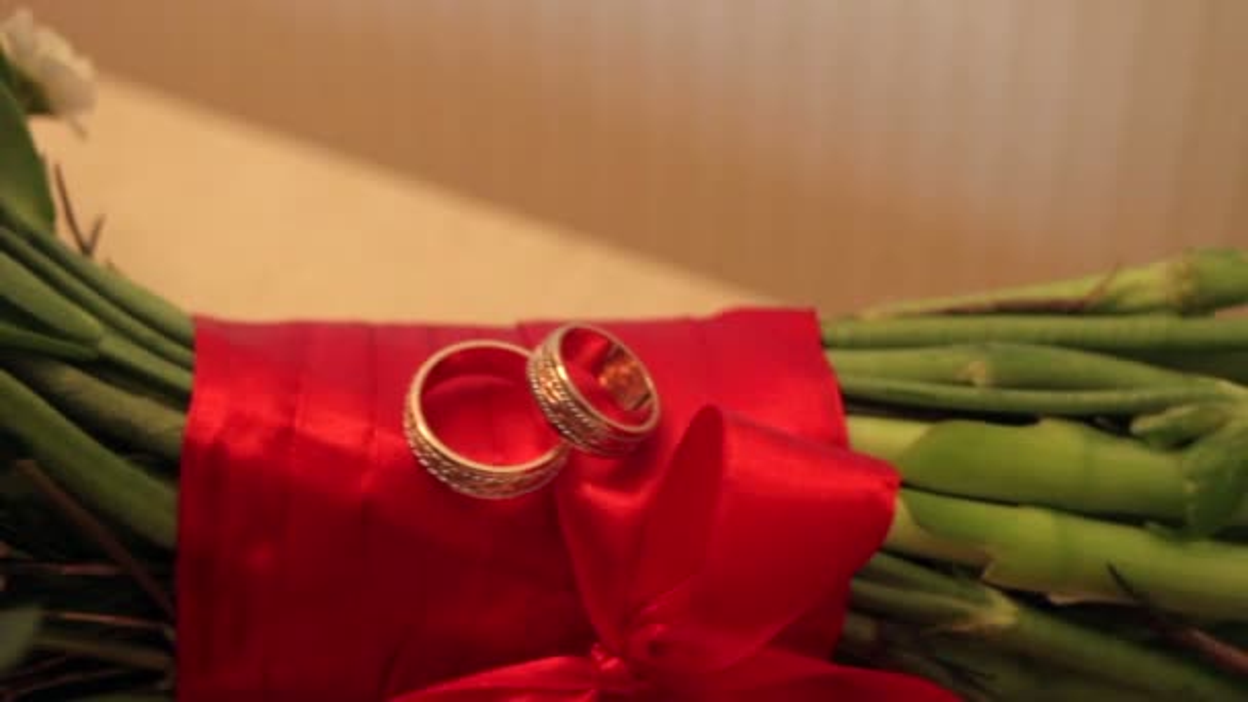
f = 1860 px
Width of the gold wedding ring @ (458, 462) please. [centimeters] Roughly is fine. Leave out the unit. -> 2
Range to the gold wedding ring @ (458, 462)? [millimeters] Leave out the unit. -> 252
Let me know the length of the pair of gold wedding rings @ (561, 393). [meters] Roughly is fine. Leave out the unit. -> 0.04
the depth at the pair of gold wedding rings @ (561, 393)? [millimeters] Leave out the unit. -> 253
